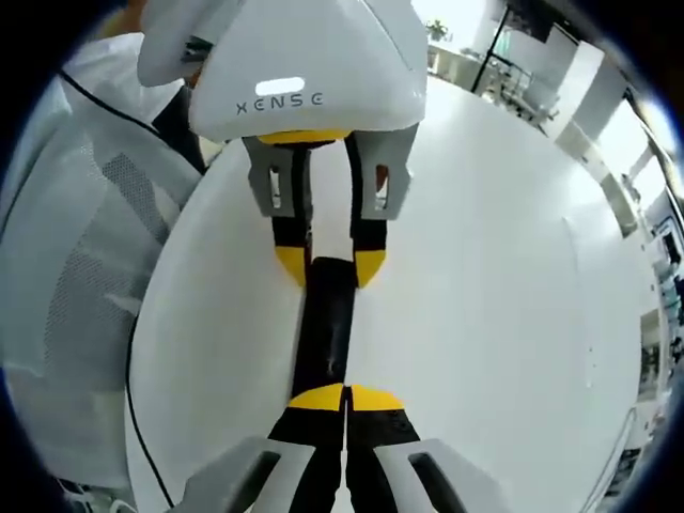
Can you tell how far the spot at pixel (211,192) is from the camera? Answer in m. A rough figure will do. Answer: 0.22 meters
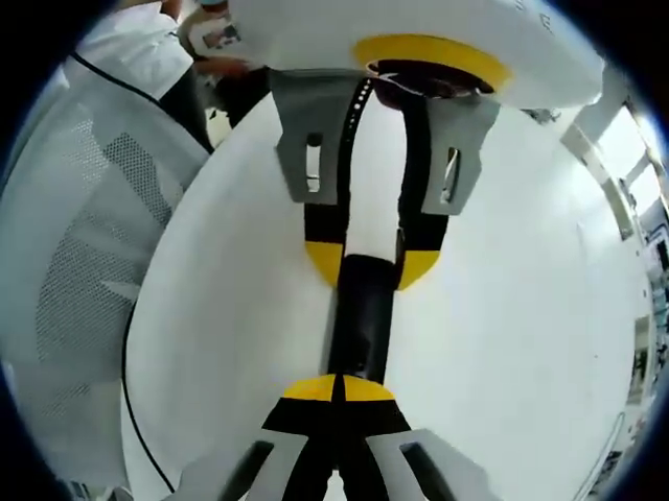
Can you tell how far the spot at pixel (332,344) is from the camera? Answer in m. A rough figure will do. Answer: 0.13 meters
